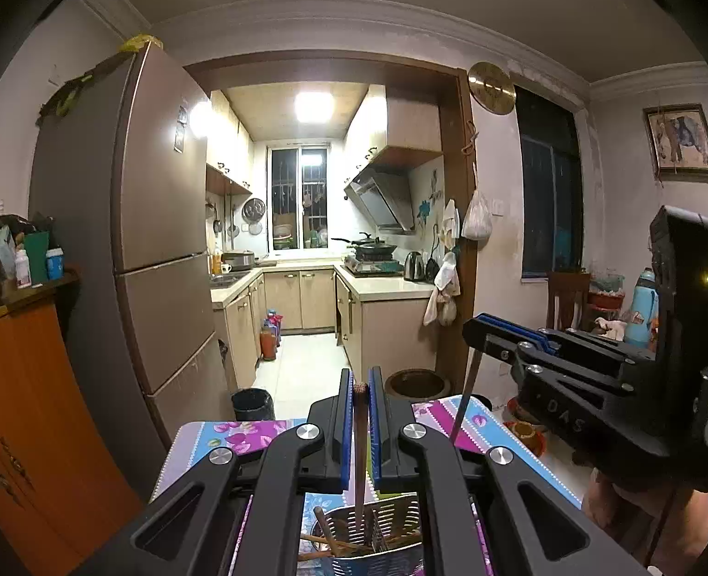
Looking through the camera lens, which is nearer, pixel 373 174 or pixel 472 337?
pixel 472 337

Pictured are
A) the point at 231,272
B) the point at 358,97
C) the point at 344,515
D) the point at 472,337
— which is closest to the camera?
the point at 472,337

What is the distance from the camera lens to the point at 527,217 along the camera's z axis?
1496mm

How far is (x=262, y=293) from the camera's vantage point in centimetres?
276.9

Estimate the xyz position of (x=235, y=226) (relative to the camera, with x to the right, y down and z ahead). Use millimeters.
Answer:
(-1427, -746, 3159)

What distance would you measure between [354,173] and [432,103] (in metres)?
1.093

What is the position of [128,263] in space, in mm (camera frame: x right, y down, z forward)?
(-578, -72, 560)

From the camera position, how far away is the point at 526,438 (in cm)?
110.7

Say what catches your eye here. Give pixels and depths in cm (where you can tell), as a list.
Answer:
- brown chopstick (359, 448)
- clay jar (417, 384): 169.6 cm
- floral cloth (231, 437): 53.6 cm
- black bin (252, 404): 150.5 cm
- perforated metal utensil holder (387, 517): 27.3 cm

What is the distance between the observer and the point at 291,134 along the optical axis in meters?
2.921

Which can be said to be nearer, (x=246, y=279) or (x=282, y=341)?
(x=246, y=279)

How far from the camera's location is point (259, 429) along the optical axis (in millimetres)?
574

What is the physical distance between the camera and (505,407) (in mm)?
1595

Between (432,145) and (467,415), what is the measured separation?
1515mm

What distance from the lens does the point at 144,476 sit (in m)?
0.657

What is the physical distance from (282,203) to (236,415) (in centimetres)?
267.3

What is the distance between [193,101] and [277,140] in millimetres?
2595

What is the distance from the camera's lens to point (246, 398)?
1.499 meters
